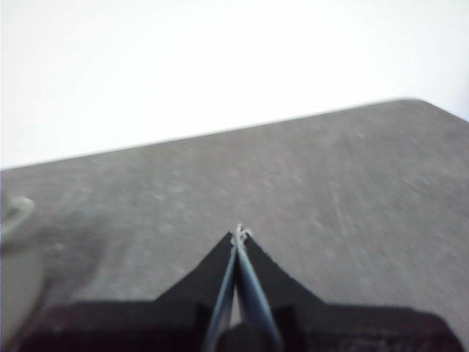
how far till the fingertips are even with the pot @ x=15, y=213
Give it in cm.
Roughly 17.2 cm ahead of the tips.
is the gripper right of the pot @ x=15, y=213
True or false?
True.
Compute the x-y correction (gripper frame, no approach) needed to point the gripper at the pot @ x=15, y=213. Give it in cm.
It's 21.8 cm left and 7.9 cm down in the gripper's frame.
